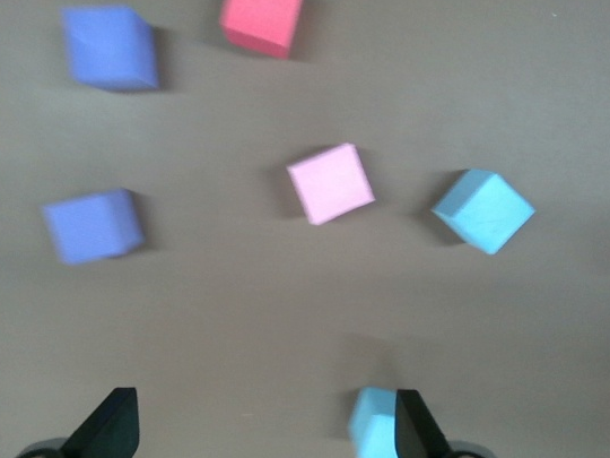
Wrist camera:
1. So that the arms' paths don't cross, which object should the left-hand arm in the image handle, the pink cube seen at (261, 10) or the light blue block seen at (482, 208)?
The pink cube
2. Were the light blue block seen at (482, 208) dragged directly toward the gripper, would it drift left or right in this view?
Left
